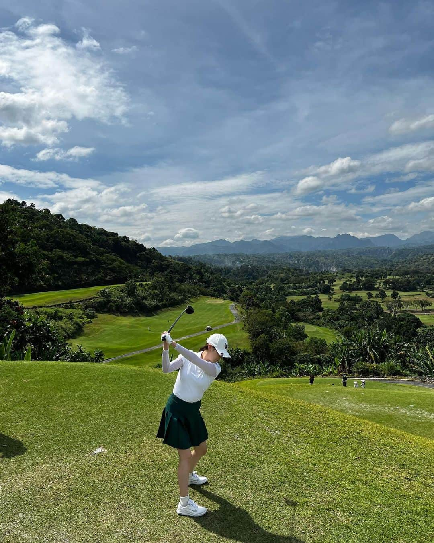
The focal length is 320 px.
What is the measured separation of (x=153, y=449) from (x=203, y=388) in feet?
8.43

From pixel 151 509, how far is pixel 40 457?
2522 millimetres

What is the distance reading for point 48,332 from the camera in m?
24.2

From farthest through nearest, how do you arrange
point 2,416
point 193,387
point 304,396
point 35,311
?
point 35,311, point 304,396, point 2,416, point 193,387

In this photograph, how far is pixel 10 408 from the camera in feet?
25.2

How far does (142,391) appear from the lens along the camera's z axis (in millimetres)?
9570

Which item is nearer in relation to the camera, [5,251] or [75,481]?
[75,481]

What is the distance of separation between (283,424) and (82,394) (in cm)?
545

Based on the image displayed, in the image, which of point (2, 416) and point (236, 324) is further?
point (236, 324)

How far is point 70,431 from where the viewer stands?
6.59 m

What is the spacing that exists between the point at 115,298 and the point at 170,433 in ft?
254

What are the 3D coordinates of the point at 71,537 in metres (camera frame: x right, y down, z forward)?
(-1.75, 3.20, 3.83)

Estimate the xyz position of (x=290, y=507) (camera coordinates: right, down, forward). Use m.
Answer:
(1.07, 3.44, 4.63)

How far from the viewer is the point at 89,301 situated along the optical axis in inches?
2881

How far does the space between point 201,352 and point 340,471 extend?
3672 mm

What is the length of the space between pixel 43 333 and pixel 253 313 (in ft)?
182

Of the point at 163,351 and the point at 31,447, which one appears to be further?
the point at 31,447

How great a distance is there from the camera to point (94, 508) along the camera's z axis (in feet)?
14.3

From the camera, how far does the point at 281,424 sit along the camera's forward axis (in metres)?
7.90

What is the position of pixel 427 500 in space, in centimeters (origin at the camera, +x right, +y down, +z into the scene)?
(346, 375, 521)

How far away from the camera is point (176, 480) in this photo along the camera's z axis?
16.9ft

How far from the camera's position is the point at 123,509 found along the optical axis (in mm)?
4359

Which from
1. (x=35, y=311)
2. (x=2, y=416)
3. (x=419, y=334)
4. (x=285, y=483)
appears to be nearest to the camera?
(x=285, y=483)
